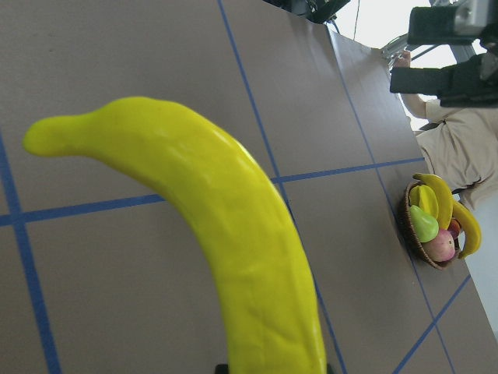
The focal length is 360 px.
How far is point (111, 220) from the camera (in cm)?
39.0
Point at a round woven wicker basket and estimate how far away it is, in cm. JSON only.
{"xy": [414, 245], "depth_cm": 87.5}
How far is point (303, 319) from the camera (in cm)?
12.6
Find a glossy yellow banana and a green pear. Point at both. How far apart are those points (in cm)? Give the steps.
Glossy yellow banana: at (433, 181), depth ≈ 93.5 cm
Green pear: at (426, 226), depth ≈ 85.2 cm
Offset in the image plane ≈ 12.3 cm
Depth offset = 93.5 − 85.2 = 8.3 cm
Straight-line distance = √(offset in the image plane² + depth offset²) = √(12.3² + 8.3²) = 14.8 cm
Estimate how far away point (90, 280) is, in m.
0.356
